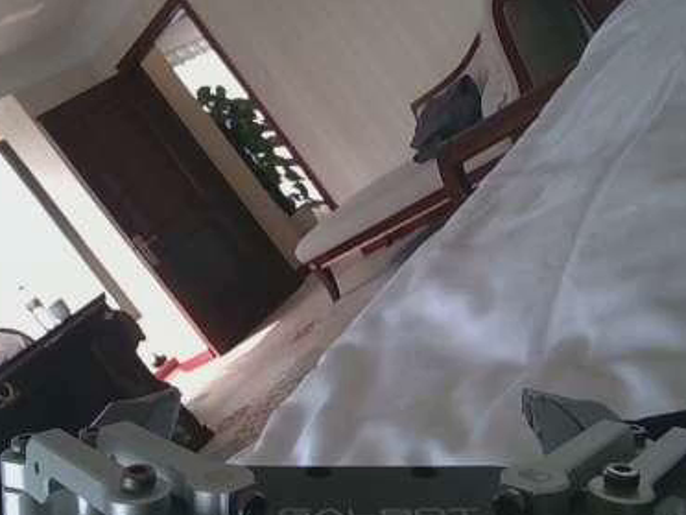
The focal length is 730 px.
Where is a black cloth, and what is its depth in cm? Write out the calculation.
Location: (450, 111)
Opposite edges: (412, 144), (479, 89)
Apparent size = sqrt((479 - 412)^2 + (144 - 89)^2) = 87 px
Actual size: about 40.1 cm
Distance = focal length * actual size / apparent size = 730 * 40.1 / 87 = 336.5 cm
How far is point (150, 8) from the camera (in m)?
4.66
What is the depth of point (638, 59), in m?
0.81
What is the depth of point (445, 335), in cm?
46.9
